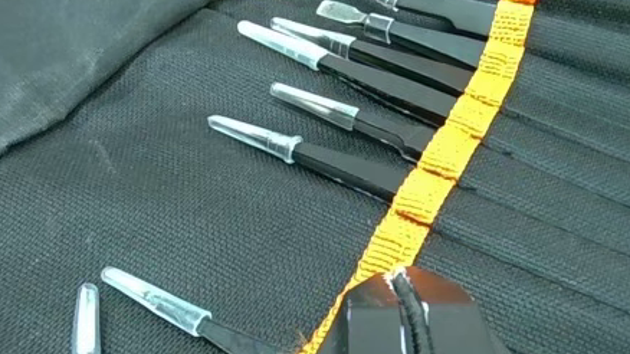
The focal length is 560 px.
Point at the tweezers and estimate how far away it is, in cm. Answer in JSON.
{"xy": [409, 97], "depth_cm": 13.6}
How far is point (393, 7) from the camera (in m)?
0.162
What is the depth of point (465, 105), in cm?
13.5
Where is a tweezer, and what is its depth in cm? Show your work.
Location: (448, 78)
Endpoints: (271, 24), (466, 84)
Apparent size = sqrt((466 - 271)^2 + (84 - 24)^2) = 204 px
True size ≈ 5.7 cm
Depth = focal length * true size / apparent size = 560 * 5.7 / 204 = 15.6 cm
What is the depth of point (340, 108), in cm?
13.2
